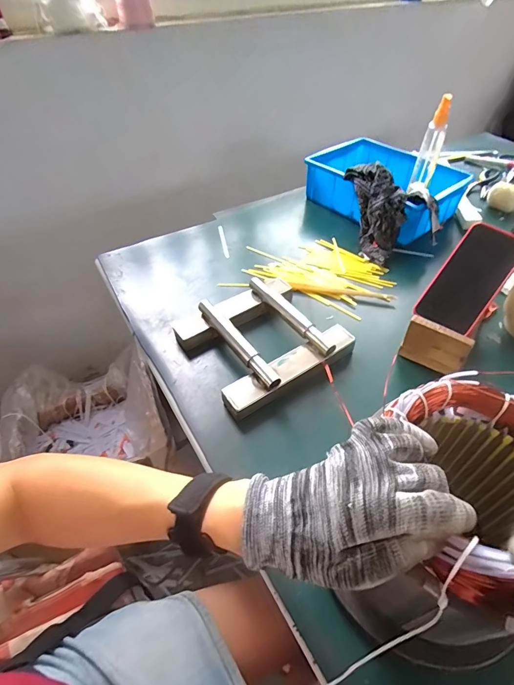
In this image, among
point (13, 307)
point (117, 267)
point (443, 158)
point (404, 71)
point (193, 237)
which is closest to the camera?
point (117, 267)

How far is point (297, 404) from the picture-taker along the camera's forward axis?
479 millimetres

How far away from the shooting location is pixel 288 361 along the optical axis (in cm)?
49.3

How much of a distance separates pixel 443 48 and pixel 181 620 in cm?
189.3

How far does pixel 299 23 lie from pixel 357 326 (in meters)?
1.25

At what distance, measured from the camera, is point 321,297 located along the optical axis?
0.61m

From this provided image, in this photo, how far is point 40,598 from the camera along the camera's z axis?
1.724ft

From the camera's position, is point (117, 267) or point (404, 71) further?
point (404, 71)

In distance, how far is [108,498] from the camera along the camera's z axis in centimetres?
27.8

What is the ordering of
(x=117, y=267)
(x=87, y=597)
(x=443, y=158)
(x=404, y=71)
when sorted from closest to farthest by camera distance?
(x=87, y=597), (x=117, y=267), (x=443, y=158), (x=404, y=71)

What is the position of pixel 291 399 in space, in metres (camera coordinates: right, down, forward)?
(0.044, 0.073, 0.483)

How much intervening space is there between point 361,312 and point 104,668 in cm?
56.0

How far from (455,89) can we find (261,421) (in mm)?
1726

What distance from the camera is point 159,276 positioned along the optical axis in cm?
64.8

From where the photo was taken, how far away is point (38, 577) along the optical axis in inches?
21.09

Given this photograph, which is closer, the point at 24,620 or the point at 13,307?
the point at 24,620

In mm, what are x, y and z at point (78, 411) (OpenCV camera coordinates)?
(-491, 189, 1030)

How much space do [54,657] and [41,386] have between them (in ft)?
2.39

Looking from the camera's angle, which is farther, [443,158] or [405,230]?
[443,158]

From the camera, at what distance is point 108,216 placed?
127.7 cm

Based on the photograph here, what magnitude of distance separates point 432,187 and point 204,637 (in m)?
0.84

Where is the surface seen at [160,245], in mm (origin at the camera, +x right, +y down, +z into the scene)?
(-184, -184, 711)

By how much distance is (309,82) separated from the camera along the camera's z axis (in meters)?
1.48
